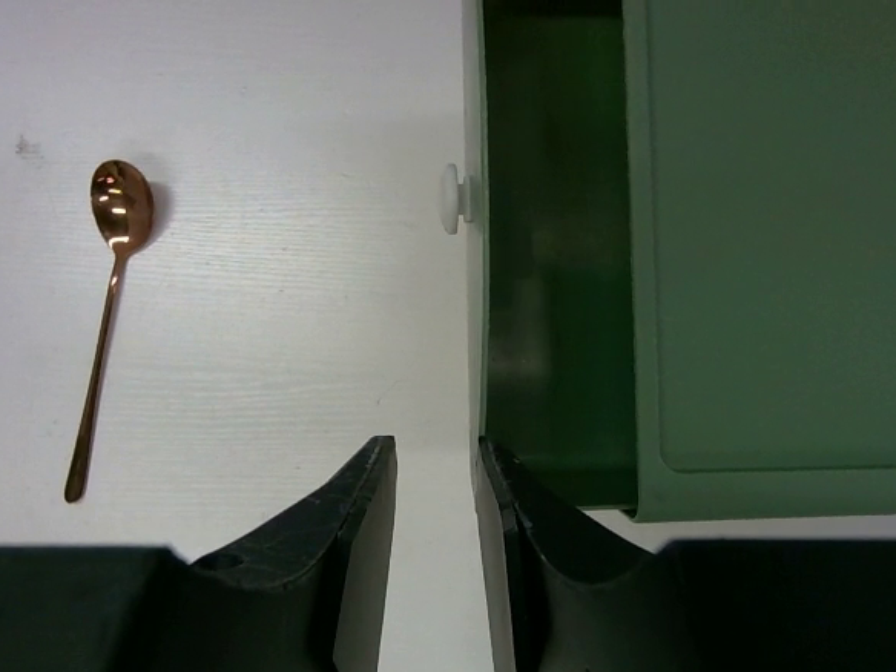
Sideways adjustment for the copper spoon? Measure in millimeters. No need to be exact. Answer: 182 left
How far forward until the jaws are level with the copper spoon? Measure in millimeters. No need to be exact. Answer: 214
